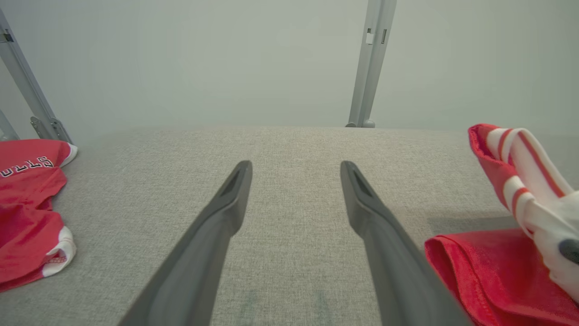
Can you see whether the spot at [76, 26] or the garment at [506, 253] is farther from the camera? the spot at [76, 26]
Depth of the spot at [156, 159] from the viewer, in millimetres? 291 millimetres
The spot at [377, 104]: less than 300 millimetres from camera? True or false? false
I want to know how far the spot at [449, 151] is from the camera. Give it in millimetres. 318 millimetres
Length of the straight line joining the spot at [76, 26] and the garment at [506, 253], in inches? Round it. 36 inches
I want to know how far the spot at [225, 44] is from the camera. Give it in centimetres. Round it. 58 centimetres
